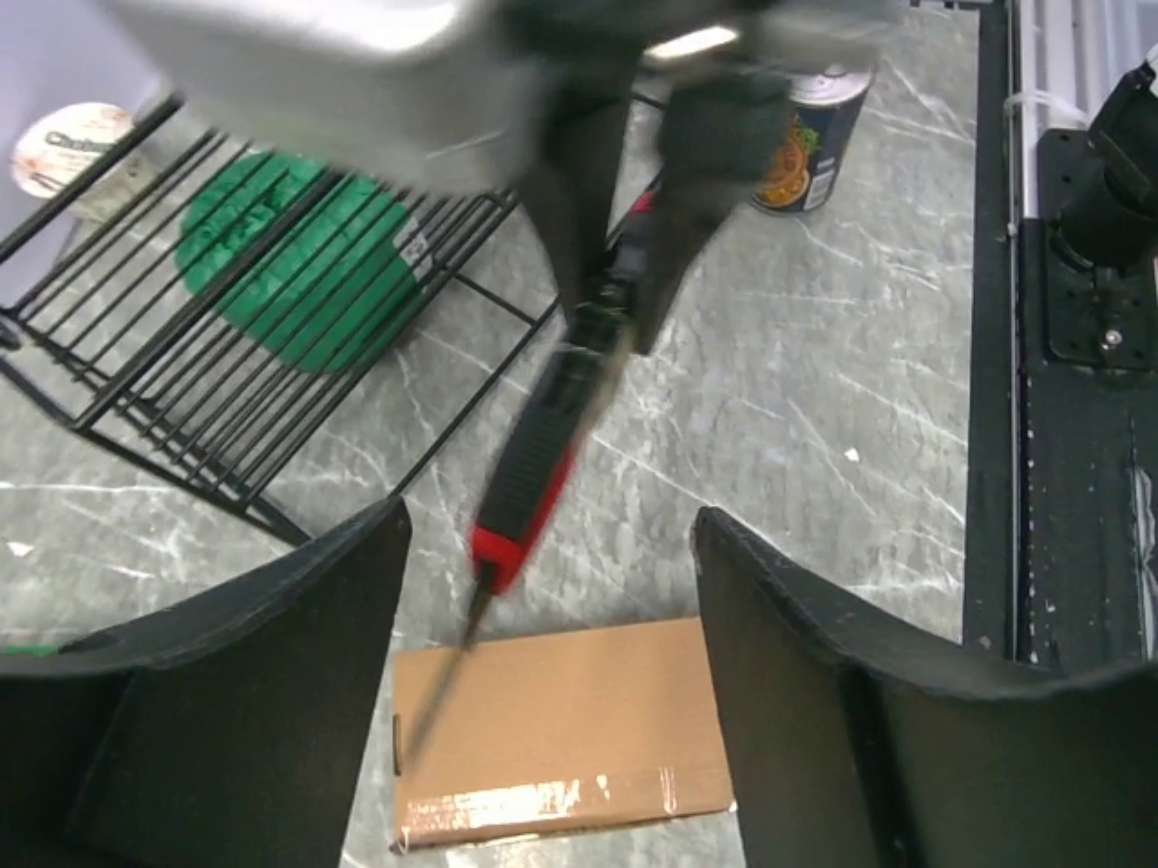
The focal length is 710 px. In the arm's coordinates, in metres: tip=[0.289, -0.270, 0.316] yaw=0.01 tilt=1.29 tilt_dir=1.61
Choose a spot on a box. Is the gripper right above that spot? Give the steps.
Box: pixel (565, 731)
Where the gripper would land: (613, 657)
Offset right in the image ≈ -0.025 m
Offset up in the image ≈ -0.037 m
Image right, in the arm's axes = (cos(yaw), sin(yaw)) = (cos(0.01), sin(0.01)) = (1.000, 0.010)
Image up, in the arm's axes = (-sin(yaw), cos(yaw)) = (-0.010, 1.000)
Move = offset right · image right + offset up · image up = -0.025 · (1.000, 0.010) + (-0.037) · (-0.010, 1.000) = (-0.025, -0.037) m
Goal = tip + move = (0.289, -0.270) + (-0.025, -0.037) = (0.264, -0.307) m
Length of the move = √((-0.025)² + (-0.037)²) = 0.045 m
Lined up (within 0.02 m)? 0.045 ≥ 0.02, so no
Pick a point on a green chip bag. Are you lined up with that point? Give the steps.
Green chip bag: pixel (328, 297)
Where the gripper would land: (613, 657)
Offset right in the image ≈ -0.153 m
Offset up in the image ≈ 0.185 m
Image right, in the arm's axes = (cos(yaw), sin(yaw)) = (cos(0.01), sin(0.01)) = (1.000, 0.010)
Image up, in the arm's axes = (-sin(yaw), cos(yaw)) = (-0.010, 1.000)
Move = offset right · image right + offset up · image up = -0.153 · (1.000, 0.010) + 0.185 · (-0.010, 1.000) = (-0.155, 0.183) m
Goal = tip + move = (0.289, -0.270) + (-0.155, 0.183) = (0.134, -0.087) m
Length of the move = √((-0.155)² + 0.183²) = 0.240 m
Lined up (within 0.02 m)? 0.240 ≥ 0.02, so no
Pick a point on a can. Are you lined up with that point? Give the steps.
Can: pixel (802, 176)
Where the gripper would land: (613, 657)
Offset right in the image ≈ 0.134 m
Offset up in the image ≈ 0.322 m
Image right, in the arm's axes = (cos(yaw), sin(yaw)) = (cos(0.01), sin(0.01)) = (1.000, 0.010)
Image up, in the arm's axes = (-sin(yaw), cos(yaw)) = (-0.010, 1.000)
Move = offset right · image right + offset up · image up = 0.134 · (1.000, 0.010) + 0.322 · (-0.010, 1.000) = (0.131, 0.323) m
Goal = tip + move = (0.289, -0.270) + (0.131, 0.323) = (0.420, 0.053) m
Length of the move = √(0.131² + 0.323²) = 0.349 m
Lined up (within 0.02 m)? 0.349 ≥ 0.02, so no
